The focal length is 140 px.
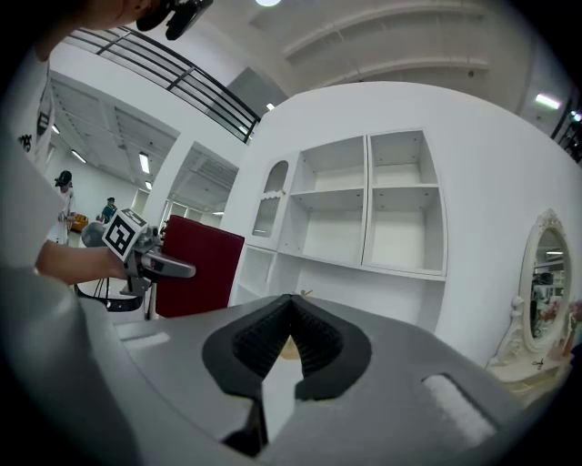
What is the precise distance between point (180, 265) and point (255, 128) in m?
2.832

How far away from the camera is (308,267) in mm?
829

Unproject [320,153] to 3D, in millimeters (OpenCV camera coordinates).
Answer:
(179, -472, 759)

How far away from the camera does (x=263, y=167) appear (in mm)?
1459

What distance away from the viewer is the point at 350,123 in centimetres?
86.0

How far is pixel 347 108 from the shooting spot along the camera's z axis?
913mm

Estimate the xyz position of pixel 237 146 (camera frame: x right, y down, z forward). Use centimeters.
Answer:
(-85.9, -136.0, 193.5)

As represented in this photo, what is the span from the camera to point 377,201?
0.568m

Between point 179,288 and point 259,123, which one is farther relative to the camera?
point 259,123

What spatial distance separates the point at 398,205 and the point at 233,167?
7.317 ft

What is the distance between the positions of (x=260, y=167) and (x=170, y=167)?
112.2cm

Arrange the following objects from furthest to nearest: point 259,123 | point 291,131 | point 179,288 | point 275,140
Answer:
point 259,123
point 275,140
point 291,131
point 179,288

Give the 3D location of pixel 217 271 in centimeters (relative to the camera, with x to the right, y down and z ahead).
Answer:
(-14.7, 8.1, 25.2)

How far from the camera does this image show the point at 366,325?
0.197 ft

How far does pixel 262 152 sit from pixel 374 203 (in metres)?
1.555

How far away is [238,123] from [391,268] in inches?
115.61

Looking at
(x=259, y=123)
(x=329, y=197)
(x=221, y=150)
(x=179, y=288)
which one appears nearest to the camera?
(x=179, y=288)

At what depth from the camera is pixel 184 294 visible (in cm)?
22.0

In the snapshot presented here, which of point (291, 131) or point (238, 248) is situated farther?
point (291, 131)

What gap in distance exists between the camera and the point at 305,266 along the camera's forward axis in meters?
0.844

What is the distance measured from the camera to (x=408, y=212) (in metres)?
0.561

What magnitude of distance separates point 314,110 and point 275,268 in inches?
63.19

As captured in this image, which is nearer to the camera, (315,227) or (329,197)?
(329,197)
